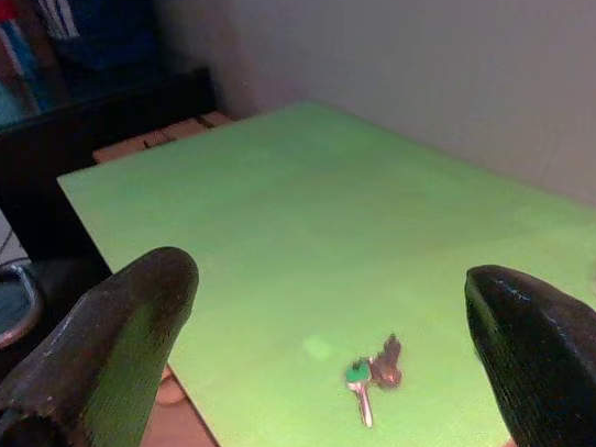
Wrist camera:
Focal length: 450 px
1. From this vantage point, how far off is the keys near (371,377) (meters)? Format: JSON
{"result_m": 0.317}
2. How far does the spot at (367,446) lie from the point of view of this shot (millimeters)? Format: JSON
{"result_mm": 278}
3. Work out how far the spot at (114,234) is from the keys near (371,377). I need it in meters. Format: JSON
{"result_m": 0.323}
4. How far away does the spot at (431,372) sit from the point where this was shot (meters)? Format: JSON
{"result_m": 0.321}
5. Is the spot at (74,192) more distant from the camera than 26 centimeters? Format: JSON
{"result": true}
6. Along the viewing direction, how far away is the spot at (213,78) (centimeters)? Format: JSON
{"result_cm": 100.9}
